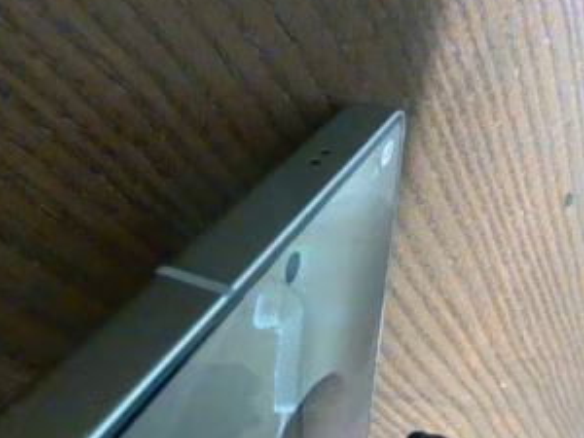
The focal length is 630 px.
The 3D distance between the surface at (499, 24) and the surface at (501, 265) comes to 6.3 cm.
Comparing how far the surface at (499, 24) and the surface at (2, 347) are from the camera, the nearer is the surface at (2, 347).
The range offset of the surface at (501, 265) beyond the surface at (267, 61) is 6.9 cm.
